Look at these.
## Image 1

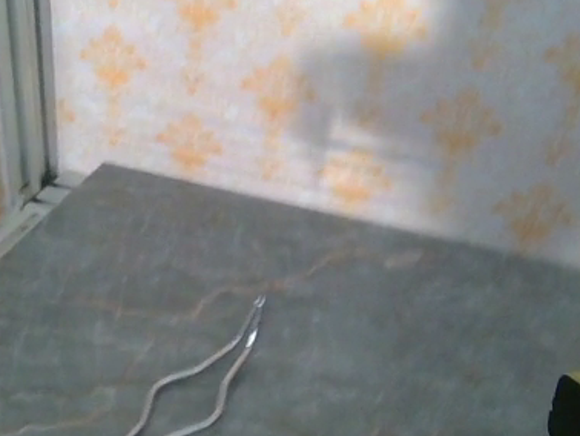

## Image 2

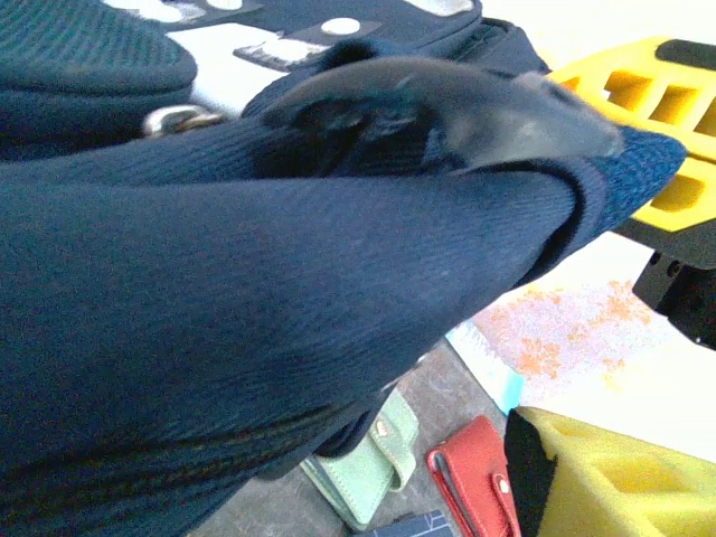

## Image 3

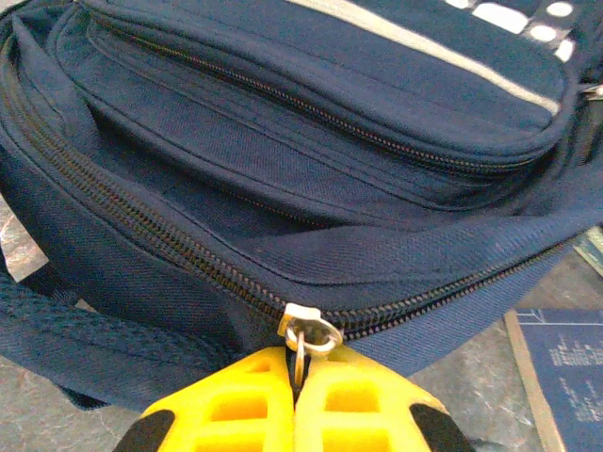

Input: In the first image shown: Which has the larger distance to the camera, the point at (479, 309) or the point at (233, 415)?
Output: point at (479, 309)
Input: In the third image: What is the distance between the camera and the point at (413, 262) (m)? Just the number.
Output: 0.097
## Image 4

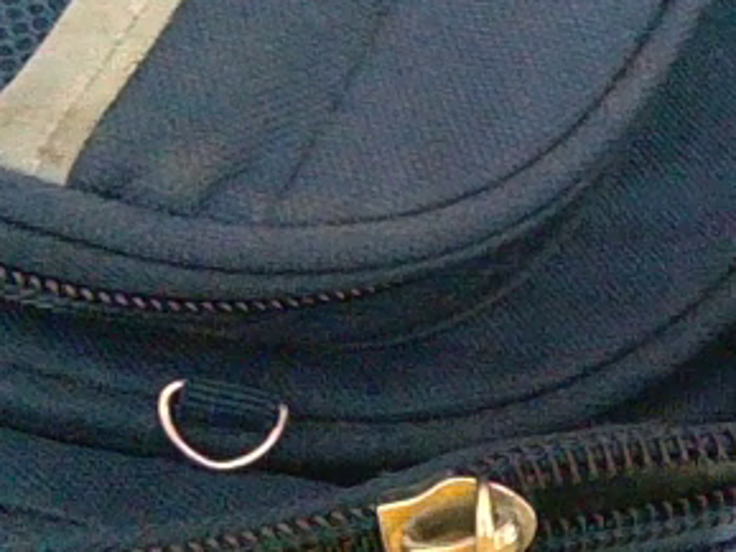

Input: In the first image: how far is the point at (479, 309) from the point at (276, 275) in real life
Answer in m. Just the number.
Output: 0.143
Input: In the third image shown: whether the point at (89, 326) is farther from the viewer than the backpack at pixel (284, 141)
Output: No.
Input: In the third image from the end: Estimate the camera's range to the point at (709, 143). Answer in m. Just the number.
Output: 0.113
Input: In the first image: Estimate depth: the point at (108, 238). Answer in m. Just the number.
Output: 0.443
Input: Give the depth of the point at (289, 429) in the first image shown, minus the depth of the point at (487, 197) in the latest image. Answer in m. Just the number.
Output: 0.210
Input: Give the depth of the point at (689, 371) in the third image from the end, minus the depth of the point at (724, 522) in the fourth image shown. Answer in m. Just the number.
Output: 0.385
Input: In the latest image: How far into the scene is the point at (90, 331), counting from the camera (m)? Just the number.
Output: 0.116
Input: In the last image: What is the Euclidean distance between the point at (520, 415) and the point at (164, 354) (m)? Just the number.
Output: 0.042
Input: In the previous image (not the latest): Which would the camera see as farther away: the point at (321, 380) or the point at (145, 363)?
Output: point at (145, 363)
